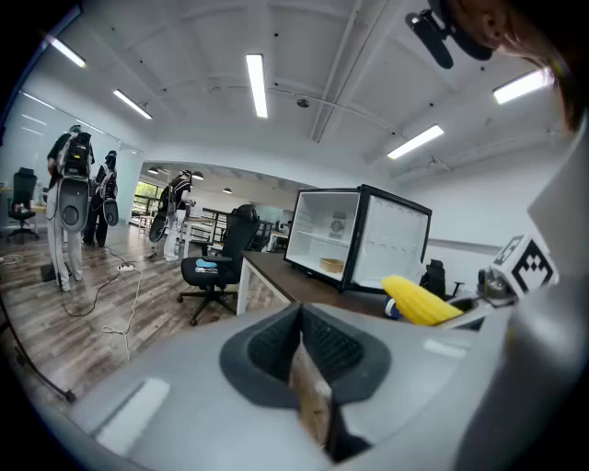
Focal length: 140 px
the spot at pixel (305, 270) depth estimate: 0.76 m
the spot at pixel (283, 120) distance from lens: 2.86 m
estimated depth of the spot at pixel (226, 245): 1.49 m
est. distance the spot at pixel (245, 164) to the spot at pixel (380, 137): 3.39 m
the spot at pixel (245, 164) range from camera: 3.25 m
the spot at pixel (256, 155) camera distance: 3.22 m
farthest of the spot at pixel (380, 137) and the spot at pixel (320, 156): The spot at pixel (320, 156)
